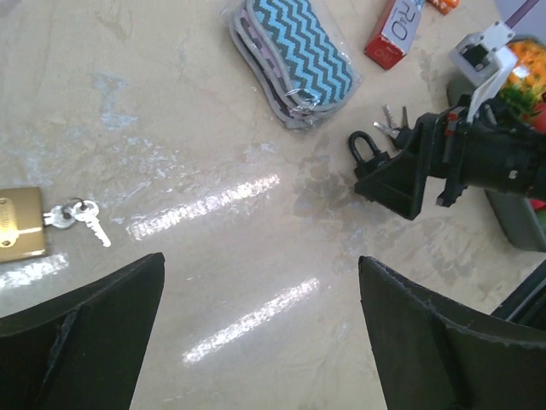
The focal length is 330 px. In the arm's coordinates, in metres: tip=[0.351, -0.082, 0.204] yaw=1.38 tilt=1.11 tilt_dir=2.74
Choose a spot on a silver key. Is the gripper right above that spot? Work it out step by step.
Silver key: at (55, 218)
Going straight down, the gripper lands at: (189, 274)
Gap right in the image ≈ -0.115 m
Gap up in the image ≈ 0.045 m
Image right, in the arm's axes = (cos(yaw), sin(yaw)) = (cos(1.38), sin(1.38)) = (0.190, 0.982)
Image up, in the arm's axes = (-sin(yaw), cos(yaw)) = (-0.982, 0.190)
Move = gap right × image right + gap up × image up = -0.115 × (0.190, 0.982) + 0.045 × (-0.982, 0.190) = (-0.066, -0.104) m
Goal = tip + move = (0.351, -0.082) + (-0.066, -0.104) = (0.285, -0.186) m
Length of the move = √((-0.066)² + (-0.104)²) = 0.123 m
Lined up (within 0.02 m)? 0.123 ≥ 0.02, so no
